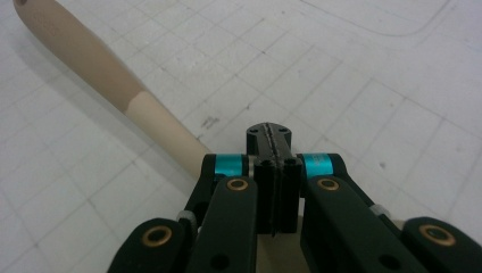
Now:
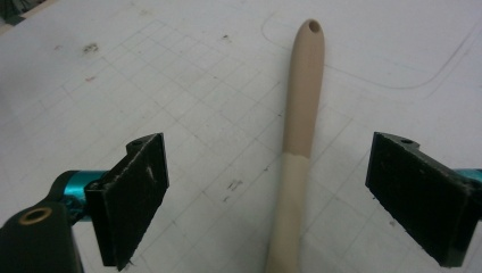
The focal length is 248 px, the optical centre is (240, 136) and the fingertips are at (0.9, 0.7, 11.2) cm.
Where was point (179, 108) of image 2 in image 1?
[142, 38]
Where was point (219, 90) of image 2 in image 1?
[193, 22]
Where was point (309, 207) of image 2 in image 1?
[296, 147]
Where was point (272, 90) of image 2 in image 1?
[255, 26]
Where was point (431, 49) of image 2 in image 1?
[421, 1]
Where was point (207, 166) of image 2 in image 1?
[177, 102]
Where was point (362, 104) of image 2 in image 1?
[352, 47]
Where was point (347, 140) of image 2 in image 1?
[337, 82]
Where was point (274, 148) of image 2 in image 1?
[257, 86]
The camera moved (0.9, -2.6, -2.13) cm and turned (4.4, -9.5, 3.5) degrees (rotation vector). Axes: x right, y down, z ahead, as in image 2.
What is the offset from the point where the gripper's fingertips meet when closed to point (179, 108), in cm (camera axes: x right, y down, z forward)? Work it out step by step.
In image 1: (142, 38)
Lens distortion: small
Corrected for the turn = (142, 38) rotated by (-4.4, 9.5, -3.5) degrees = (184, 68)
Disparity in y = 68 - 108 = -40 px
Pixels from centre = 68 - 136 = -68 px
Depth = (focal length × move down - pixels from centre × move ahead) / disparity = (248 × (-2.6) - (-68) × (-2.13)) / (-40) = (-644.8 - 144.84) / (-40) = -789.64 / (-40) = 19.7 cm
Right of the camera = (x - centre x) × depth / focal length = (179 - 240) × 19.7 / 248 = -4.8 cm
Down from the camera = (y - centre y) × depth / focal length = (108 - 136) × 19.7 / 248 = -2.2 cm
Offset = (right, down, depth) - fingertips = (-4.8, -2.2, 19.7) - (0.9, 0.7, 11.2) = (-5.7, -2.9, 8.5) cm
Between the fingers? no
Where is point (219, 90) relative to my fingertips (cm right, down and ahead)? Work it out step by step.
In image 1: (193, 22)
Lens distortion: small
Corrected for the turn = (193, 22) rotated by (-4.4, 9.5, -3.5) degrees = (230, 48)
Disparity in y = 48 - 90 = -42 px
Pixels from centre = 48 - 136 = -88 px
Depth = (focal length × move down - pixels from centre × move ahead) / disparity = (248 × (-2.6) - (-88) × (-2.13)) / (-42) = (-644.8 - 187.44) / (-42) = -832.24 / (-42) = 19.8 cm
Right of the camera = (x - centre x) × depth / focal length = (219 - 240) × 19.8 / 248 = -1.7 cm
Down from the camera = (y - centre y) × depth / focal length = (90 - 136) × 19.8 / 248 = -3.7 cm
Offset = (right, down, depth) - fingertips = (-1.7, -3.7, 19.8) - (0.9, 0.7, 11.2) = (-2.6, -4.4, 8.6) cm
Between the fingers? no
